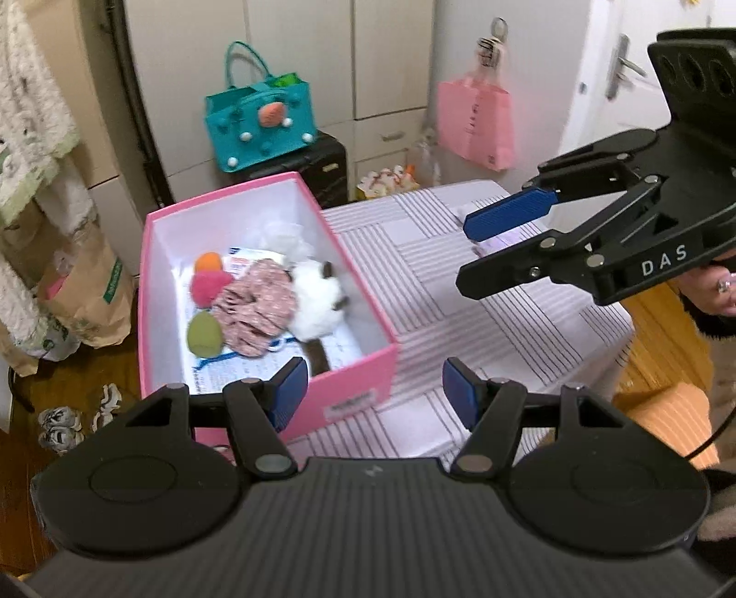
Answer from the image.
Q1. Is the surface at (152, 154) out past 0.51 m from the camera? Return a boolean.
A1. true

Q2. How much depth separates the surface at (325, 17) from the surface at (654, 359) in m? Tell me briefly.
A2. It's 0.203 m deeper.

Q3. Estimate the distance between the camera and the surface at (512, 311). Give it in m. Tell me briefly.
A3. 0.402 m, roughly.

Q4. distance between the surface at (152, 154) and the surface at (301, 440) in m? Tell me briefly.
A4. Best guess: 1.169 m.

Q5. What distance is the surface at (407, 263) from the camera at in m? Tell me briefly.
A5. The camera is 0.454 m from the surface at (407, 263).

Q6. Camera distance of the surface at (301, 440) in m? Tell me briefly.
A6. The depth is 0.294 m.

